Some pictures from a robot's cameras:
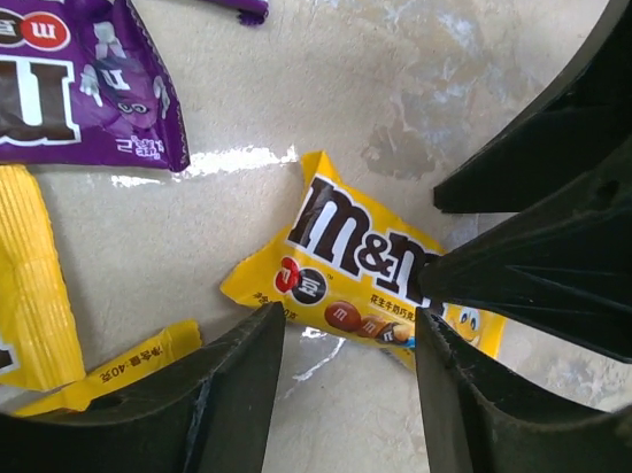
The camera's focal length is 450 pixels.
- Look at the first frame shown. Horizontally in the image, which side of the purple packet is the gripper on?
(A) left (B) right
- B
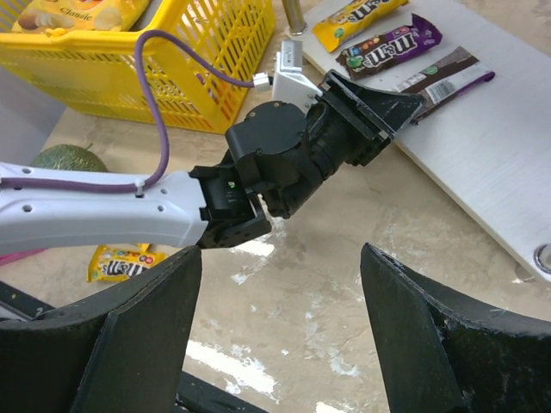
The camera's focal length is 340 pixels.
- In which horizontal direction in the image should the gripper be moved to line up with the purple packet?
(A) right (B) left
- A
